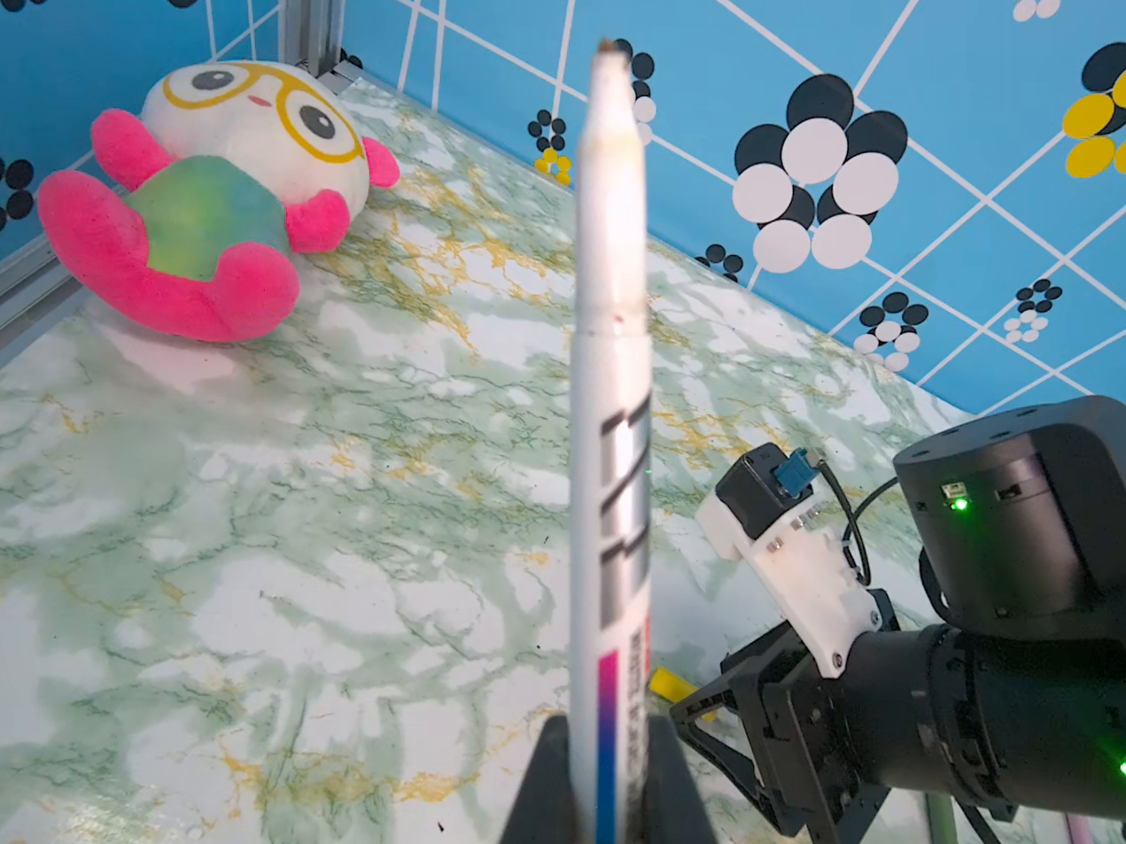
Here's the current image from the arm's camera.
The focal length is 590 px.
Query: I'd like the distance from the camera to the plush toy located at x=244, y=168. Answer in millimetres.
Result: 328 mm
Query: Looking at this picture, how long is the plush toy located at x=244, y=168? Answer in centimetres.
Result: 17.0 cm
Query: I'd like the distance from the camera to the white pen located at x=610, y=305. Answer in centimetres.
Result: 6.6 cm
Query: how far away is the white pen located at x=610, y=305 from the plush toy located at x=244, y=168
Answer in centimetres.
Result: 34.8 cm
